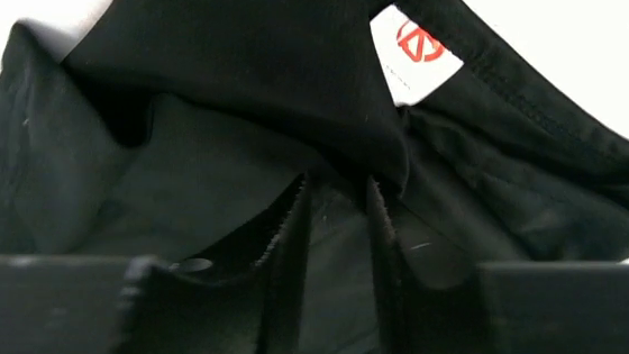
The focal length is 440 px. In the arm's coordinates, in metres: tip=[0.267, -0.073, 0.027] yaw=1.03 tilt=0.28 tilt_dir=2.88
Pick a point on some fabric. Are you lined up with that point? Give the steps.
Fabric: pixel (228, 78)
Going straight down, the gripper lands at: (342, 168)
Offset right in the image ~ -0.034 m
Offset up in the image ~ 0.037 m
Image right, in the arm's axes = (cos(yaw), sin(yaw)) = (cos(1.03), sin(1.03)) = (0.515, 0.857)
Image up, in the arm's axes = (-sin(yaw), cos(yaw)) = (-0.857, 0.515)
Move = offset right * image right + offset up * image up = -0.034 * (0.515, 0.857) + 0.037 * (-0.857, 0.515) = (-0.049, -0.010) m
Goal = tip + move = (0.267, -0.073) + (-0.049, -0.010) = (0.218, -0.083) m
Length of the move = sqrt((-0.049)**2 + (-0.010)**2) = 0.050 m
Lined up (within 0.02 m)? 0.050 >= 0.02, so no
